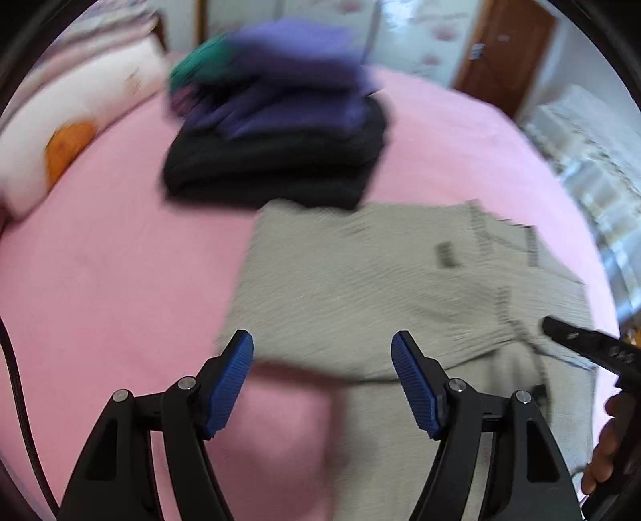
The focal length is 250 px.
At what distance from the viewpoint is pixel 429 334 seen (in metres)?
0.200

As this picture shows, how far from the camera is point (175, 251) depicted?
0.752 ft

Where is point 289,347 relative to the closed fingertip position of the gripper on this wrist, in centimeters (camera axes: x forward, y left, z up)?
(4.1, 2.0, -2.0)

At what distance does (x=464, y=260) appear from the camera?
256 millimetres

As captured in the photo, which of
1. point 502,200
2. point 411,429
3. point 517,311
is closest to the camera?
point 411,429

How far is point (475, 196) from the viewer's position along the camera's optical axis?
1.155 ft

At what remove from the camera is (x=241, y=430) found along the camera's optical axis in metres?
0.153

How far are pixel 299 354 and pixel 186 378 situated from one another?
0.103 m

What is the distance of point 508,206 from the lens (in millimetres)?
359

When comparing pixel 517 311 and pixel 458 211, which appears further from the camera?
pixel 458 211

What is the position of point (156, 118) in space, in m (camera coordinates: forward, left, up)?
(0.399, 0.377, 0.354)

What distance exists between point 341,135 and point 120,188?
324 millimetres

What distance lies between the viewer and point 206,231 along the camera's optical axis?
24.7 centimetres

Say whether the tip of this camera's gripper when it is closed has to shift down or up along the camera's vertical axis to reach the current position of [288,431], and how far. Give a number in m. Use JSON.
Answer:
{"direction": "down", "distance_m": 0.087}

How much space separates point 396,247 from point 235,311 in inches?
6.66

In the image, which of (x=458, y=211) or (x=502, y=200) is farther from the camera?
(x=502, y=200)

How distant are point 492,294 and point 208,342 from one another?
301 millimetres

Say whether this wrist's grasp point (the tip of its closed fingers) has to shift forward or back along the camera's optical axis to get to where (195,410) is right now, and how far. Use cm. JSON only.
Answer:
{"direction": "back", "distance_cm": 6.7}

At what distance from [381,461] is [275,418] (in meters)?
0.090

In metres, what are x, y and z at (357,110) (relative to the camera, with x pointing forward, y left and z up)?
(0.195, -0.037, 0.152)

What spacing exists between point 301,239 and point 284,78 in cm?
17.2

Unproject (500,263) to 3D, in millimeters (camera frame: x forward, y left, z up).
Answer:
(269, -249, 11)

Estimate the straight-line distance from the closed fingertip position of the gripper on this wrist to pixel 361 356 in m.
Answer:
0.063

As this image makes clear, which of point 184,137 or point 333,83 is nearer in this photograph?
point 333,83

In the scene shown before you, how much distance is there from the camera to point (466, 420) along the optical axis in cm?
5.3

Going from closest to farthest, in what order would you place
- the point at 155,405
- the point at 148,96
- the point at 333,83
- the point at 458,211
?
the point at 155,405 < the point at 333,83 < the point at 458,211 < the point at 148,96

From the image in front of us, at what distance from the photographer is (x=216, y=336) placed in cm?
19.2
